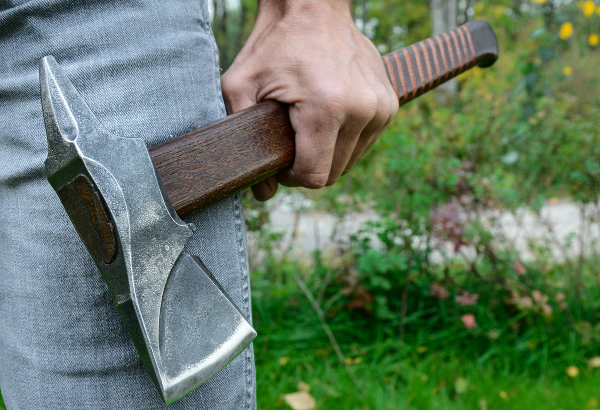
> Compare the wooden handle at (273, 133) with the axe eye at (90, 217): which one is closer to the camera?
the axe eye
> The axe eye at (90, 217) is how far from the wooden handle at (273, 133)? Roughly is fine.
6 inches
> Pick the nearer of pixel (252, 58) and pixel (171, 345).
pixel (171, 345)
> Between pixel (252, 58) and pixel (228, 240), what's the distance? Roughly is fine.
6 inches
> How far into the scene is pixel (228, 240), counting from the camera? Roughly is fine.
19 inches
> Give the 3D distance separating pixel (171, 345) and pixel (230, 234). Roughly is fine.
4 inches
